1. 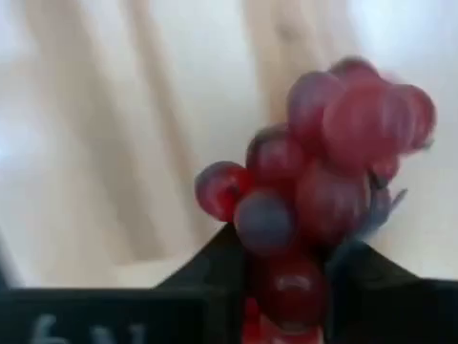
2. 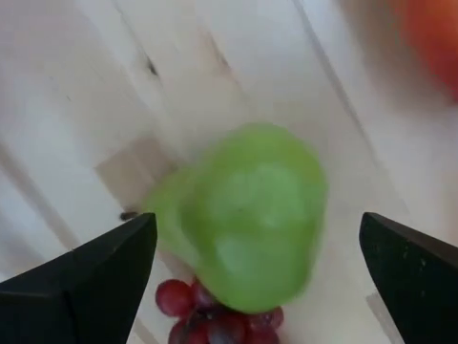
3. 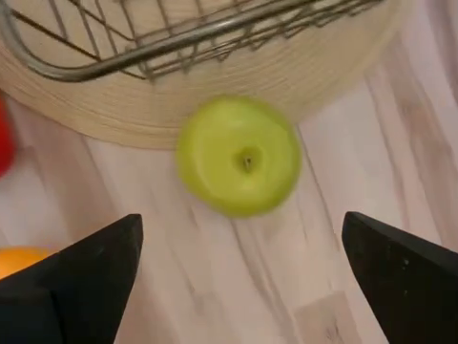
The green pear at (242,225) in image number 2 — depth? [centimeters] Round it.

11 centimeters

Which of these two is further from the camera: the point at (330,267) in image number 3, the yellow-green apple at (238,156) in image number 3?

The point at (330,267) in image number 3

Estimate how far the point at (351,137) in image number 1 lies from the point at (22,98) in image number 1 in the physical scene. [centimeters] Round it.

13 centimeters

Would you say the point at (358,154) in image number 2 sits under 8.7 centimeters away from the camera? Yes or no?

No

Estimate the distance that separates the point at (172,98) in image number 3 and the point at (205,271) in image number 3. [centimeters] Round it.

12 centimeters

